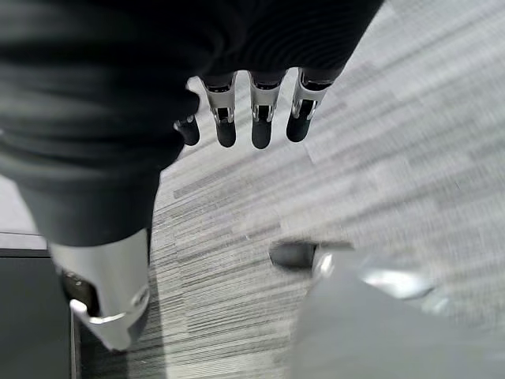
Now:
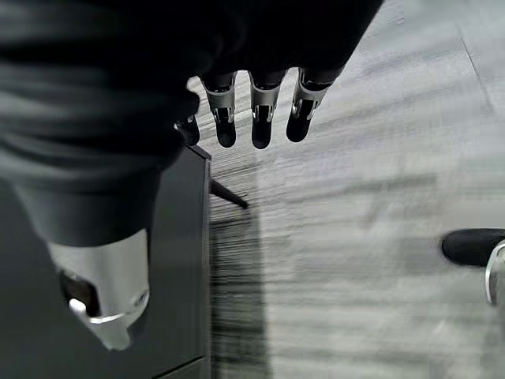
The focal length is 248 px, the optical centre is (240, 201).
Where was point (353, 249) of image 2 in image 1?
[230, 300]
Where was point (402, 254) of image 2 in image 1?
[266, 298]
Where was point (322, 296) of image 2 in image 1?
[212, 348]
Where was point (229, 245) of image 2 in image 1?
hidden
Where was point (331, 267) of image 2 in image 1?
[216, 319]
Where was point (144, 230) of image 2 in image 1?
on the gripper
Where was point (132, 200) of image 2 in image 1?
on the gripper
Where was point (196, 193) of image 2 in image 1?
hidden
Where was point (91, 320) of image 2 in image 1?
on the gripper
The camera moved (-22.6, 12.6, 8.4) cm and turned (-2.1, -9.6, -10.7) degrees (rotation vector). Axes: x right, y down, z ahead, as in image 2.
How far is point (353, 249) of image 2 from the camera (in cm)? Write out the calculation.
Same point in image 1: (230, 300)
Lens distortion: small
Without the rotation = (230, 300) rotated by (2.1, 9.6, 10.7) degrees = (254, 290)
Disparity in x = 254 - 353 = -99 px
Pixels from centre = 254 - 240 = 14 px
Depth = (focal length * move right - pixels from centre * move ahead) / disparity = (248 * (-22.6) - 14 * 8.4) / (-99) = (-5604.8 - 117.6) / (-99) = -5722.4 / (-99) = 57.8 cm
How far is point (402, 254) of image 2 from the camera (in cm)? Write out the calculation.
Same point in image 1: (266, 298)
Lens distortion: small
Without the rotation = (266, 298) rotated by (2.1, 9.6, 10.7) degrees = (290, 297)
Disparity in x = 290 - 402 = -112 px
Pixels from centre = 290 - 240 = 50 px
Depth = (focal length * move right - pixels from centre * move ahead) / disparity = (248 * (-22.6) - 50 * 8.4) / (-112) = (-5604.8 - 420) / (-112) = -6024.8 / (-112) = 53.8 cm
